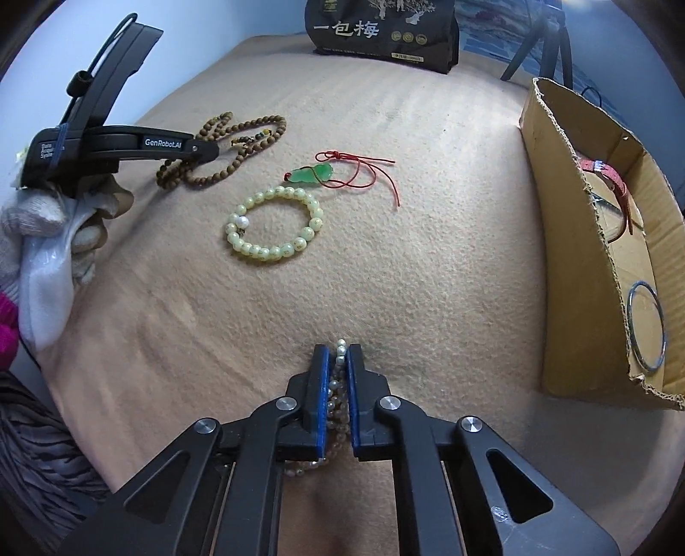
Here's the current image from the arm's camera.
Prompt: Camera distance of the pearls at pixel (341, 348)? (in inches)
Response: ~4.6 in

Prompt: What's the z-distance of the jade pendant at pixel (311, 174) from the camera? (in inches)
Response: ~6.5 in

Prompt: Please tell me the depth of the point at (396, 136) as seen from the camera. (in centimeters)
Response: ~18.0 cm

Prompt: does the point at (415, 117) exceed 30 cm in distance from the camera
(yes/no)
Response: no

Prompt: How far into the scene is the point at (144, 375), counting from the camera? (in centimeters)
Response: ~12.5 cm

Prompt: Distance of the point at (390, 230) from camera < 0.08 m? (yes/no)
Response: no

